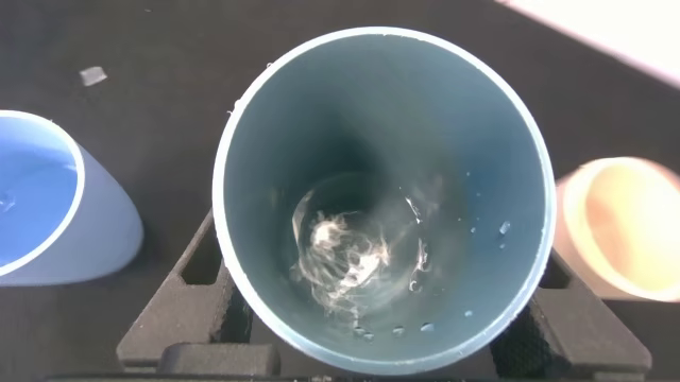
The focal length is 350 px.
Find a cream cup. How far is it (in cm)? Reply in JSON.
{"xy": [627, 227], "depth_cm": 20.9}
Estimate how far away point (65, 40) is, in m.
0.289
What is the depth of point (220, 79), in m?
0.296
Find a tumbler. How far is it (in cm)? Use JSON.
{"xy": [478, 138], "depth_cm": 9.4}
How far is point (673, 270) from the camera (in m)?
0.187
